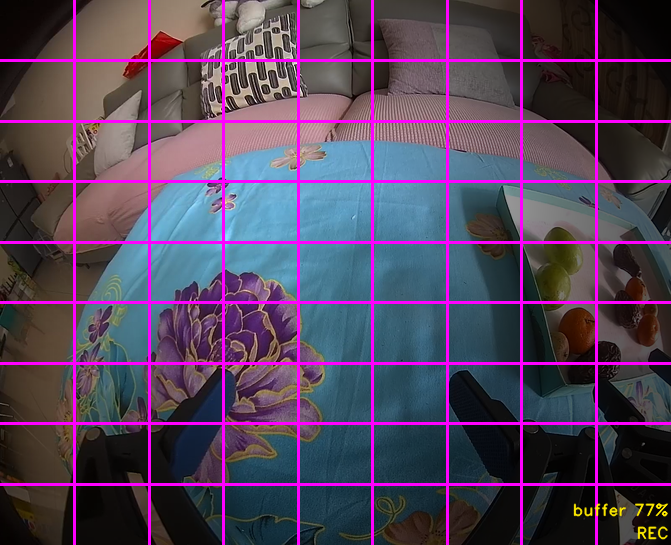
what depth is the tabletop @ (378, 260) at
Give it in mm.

230 mm

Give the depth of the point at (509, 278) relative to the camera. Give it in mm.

202 mm

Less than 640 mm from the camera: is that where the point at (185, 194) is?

yes

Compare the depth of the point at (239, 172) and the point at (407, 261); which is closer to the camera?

the point at (407, 261)

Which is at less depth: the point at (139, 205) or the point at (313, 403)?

the point at (313, 403)

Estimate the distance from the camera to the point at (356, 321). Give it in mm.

197 mm

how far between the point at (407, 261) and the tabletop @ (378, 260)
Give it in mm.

27 mm

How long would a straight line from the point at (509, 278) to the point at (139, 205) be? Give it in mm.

844 mm

